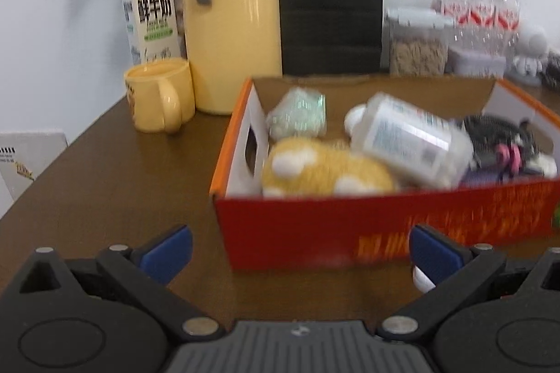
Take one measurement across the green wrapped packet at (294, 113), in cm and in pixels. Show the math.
Real span: about 6.2 cm
Opposite edges: (267, 116), (325, 110)
Apparent span = sqrt((325 - 267)^2 + (116 - 110)^2) = 58 px
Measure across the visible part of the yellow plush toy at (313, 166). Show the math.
Real span: about 8.9 cm
Opposite edges: (262, 168), (383, 165)
Apparent span = sqrt((383 - 262)^2 + (168 - 165)^2) = 121 px
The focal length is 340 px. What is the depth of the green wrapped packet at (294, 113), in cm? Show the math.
Depth = focal length * real span / apparent span = 340 * 6.2 / 58 = 36.3 cm
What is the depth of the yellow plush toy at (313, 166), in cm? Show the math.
Depth = focal length * real span / apparent span = 340 * 8.9 / 121 = 25.0 cm
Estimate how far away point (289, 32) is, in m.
0.560
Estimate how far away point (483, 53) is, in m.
0.568
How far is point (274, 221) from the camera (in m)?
0.201
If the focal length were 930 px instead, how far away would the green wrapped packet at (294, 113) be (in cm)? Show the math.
Depth = focal length * real span / apparent span = 930 * 6.2 / 58 = 99.4 cm
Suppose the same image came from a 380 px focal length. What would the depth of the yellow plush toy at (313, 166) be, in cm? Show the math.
Depth = focal length * real span / apparent span = 380 * 8.9 / 121 = 28.0 cm
